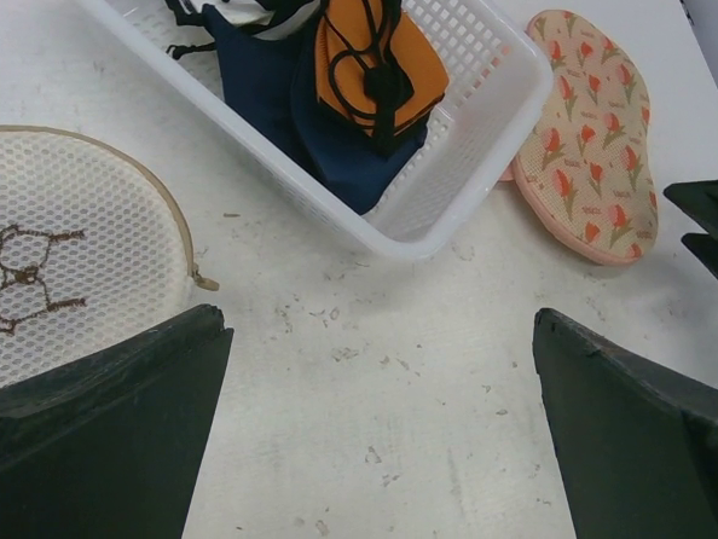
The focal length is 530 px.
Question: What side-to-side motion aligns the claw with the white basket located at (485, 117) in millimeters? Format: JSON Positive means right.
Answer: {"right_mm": 84}

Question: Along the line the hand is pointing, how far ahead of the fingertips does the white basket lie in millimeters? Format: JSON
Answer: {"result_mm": 323}

